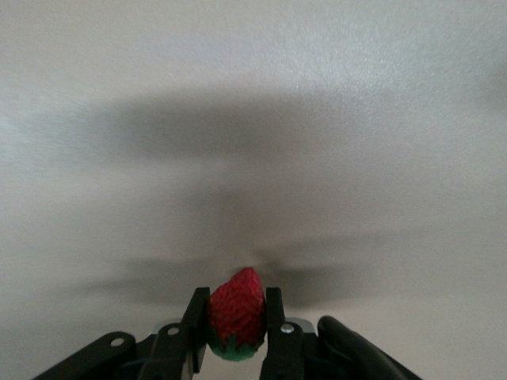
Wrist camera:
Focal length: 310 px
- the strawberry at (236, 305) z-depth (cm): 13.8
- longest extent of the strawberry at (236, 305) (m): 0.038
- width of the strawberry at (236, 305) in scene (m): 0.026
